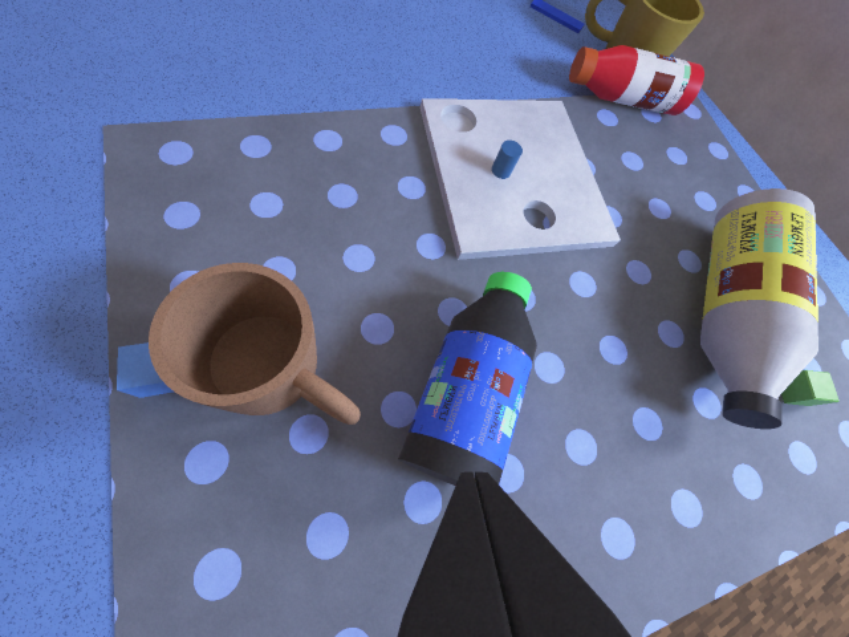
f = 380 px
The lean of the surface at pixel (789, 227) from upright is 74 degrees.
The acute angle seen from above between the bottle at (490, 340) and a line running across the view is 69 degrees.
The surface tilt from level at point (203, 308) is 87 degrees.
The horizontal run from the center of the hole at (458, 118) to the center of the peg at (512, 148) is 65mm.
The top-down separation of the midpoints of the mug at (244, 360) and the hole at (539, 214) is 239mm.
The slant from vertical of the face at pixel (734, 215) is 11 degrees.
